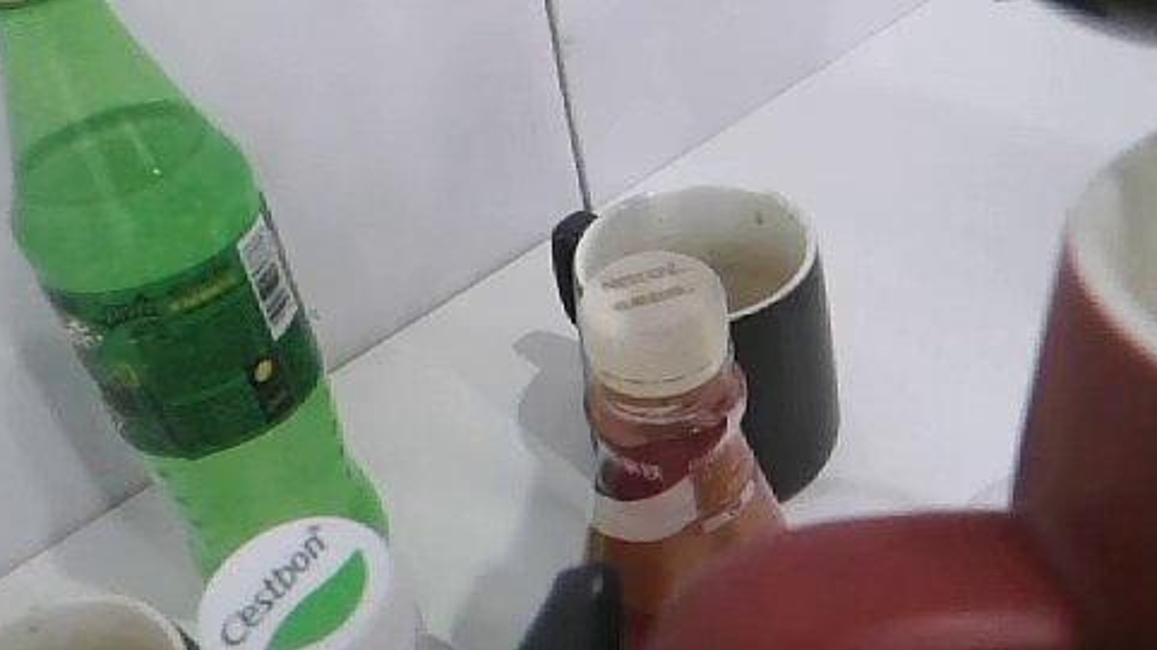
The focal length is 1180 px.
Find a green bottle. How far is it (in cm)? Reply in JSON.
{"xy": [147, 238], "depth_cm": 29.7}
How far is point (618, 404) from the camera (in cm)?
26.4
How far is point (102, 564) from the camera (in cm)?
43.5
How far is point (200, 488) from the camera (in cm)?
34.6
